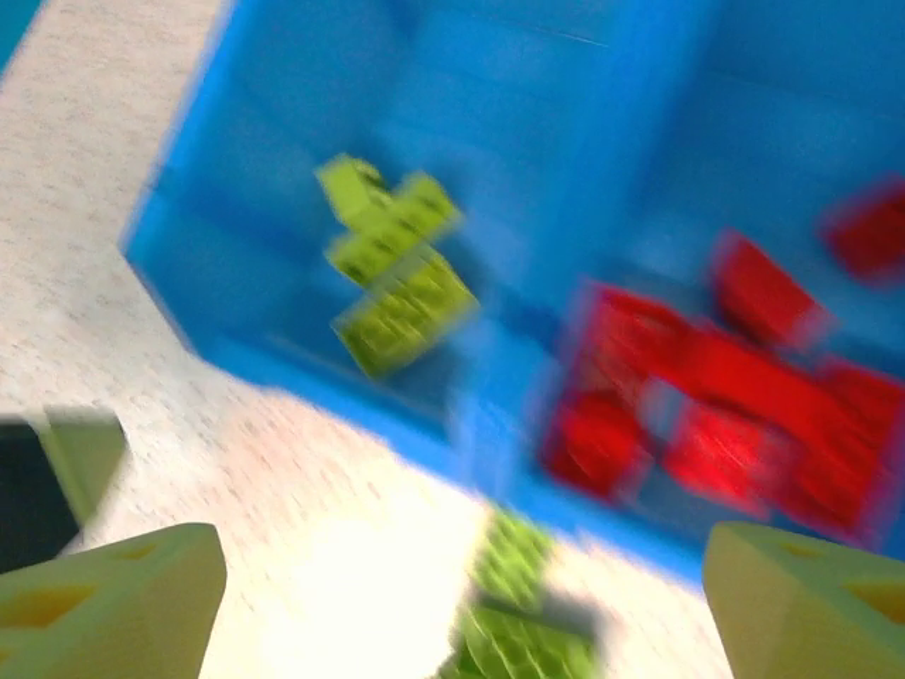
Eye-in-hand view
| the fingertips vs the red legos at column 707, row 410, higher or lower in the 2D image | lower |
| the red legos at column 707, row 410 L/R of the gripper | right |
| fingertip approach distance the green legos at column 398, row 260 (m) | 0.207 |
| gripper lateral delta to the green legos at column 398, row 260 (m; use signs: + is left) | 0.031 |
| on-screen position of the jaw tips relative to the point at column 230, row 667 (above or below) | above |
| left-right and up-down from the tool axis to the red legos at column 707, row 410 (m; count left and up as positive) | [-0.099, -0.048] |
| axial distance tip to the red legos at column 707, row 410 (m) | 0.118 |
